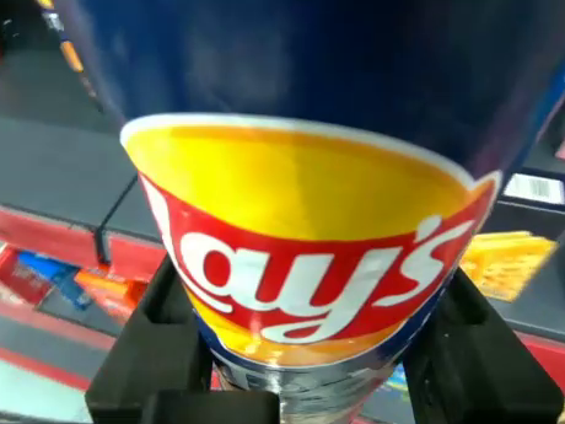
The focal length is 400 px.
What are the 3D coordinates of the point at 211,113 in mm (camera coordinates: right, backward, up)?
(-7, -40, 10)

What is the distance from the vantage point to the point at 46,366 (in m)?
1.169

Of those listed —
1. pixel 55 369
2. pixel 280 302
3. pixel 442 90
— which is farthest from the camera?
pixel 55 369

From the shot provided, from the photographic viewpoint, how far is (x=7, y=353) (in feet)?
3.975

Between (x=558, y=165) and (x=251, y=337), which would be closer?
(x=251, y=337)

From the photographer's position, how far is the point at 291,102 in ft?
0.124

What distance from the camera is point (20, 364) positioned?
1.225 meters

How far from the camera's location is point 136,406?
65mm

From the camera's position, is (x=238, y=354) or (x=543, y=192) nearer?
(x=238, y=354)

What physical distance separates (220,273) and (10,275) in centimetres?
83.2

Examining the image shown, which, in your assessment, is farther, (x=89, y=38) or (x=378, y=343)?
(x=378, y=343)

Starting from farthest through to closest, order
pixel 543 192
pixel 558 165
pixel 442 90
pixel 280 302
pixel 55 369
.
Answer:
pixel 55 369 > pixel 558 165 > pixel 543 192 > pixel 280 302 > pixel 442 90

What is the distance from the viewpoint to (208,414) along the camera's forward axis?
0.063m

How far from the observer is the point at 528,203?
0.194 meters

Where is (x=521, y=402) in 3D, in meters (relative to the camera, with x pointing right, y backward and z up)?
(0.039, -0.065, -0.031)

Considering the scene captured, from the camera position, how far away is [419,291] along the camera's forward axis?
6.3cm

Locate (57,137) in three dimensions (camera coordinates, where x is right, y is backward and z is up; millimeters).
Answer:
(-276, -480, 92)

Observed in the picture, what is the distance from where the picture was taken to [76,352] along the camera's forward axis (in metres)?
1.160

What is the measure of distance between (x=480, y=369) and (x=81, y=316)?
0.849 metres

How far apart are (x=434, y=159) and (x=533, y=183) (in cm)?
19.0

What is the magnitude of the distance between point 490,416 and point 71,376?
52.26 inches

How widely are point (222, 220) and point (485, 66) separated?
32mm

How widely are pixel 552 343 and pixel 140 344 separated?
0.265m
